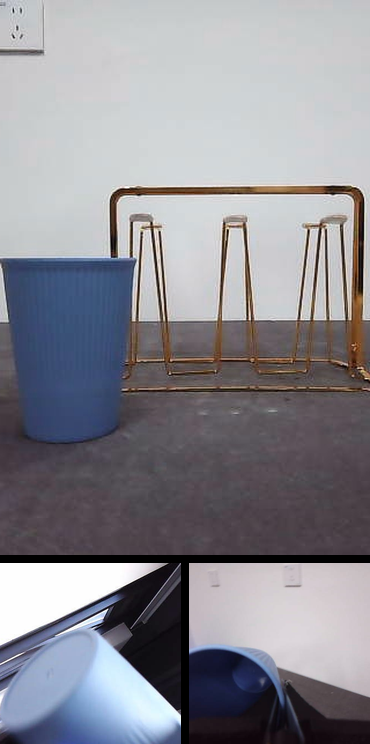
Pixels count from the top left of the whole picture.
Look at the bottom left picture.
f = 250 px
Per the wrist feed, pointing the jaws at the raised blue cup at [95, 722] needs a move up.
For the fingers to line up with the raised blue cup at [95, 722], the hand should shift 0.6 centimeters left.
Relative to the camera, the raised blue cup at [95, 722] sits at a depth of 10.3 centimeters.
